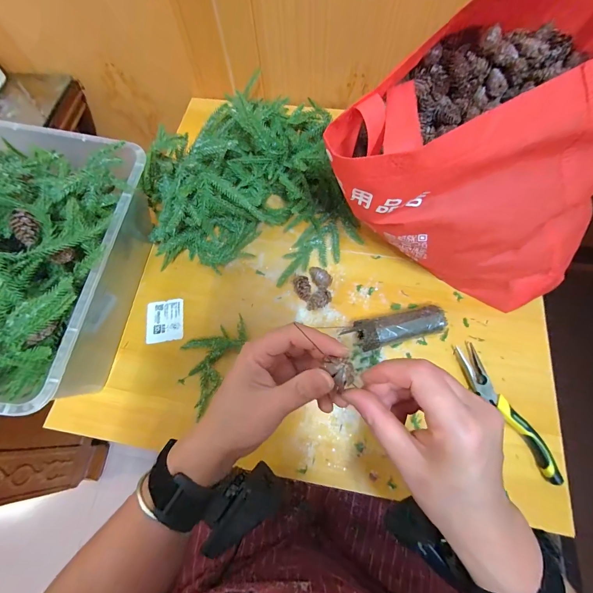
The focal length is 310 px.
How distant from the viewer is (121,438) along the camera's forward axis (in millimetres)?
376

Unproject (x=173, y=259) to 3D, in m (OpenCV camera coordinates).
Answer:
(-0.180, -0.054, 0.454)

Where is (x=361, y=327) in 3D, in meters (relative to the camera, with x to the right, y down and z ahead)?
(0.080, 0.038, 0.380)

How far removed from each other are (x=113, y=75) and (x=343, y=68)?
441 mm

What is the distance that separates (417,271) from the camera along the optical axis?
438mm

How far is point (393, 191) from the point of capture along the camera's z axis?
28.5 cm

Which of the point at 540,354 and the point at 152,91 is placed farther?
the point at 152,91

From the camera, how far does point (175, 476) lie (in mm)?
222

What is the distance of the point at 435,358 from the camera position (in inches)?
15.18

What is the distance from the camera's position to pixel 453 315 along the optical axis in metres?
0.408

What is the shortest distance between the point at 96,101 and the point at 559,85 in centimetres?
81.9

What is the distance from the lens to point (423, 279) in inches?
17.01

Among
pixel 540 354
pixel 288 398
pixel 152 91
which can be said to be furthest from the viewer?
pixel 152 91

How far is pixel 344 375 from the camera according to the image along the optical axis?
20.2 centimetres

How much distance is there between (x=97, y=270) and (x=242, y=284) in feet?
0.592

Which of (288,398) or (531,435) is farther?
(531,435)

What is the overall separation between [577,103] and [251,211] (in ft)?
1.109

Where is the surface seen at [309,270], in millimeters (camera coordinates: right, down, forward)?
(19, -37, 435)

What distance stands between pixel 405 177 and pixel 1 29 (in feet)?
2.633

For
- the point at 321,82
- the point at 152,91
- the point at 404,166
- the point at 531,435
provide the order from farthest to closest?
1. the point at 152,91
2. the point at 321,82
3. the point at 531,435
4. the point at 404,166

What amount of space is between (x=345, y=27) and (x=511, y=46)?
24.1 cm

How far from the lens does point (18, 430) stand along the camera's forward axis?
0.565 m

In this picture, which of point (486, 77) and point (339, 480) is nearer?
point (339, 480)
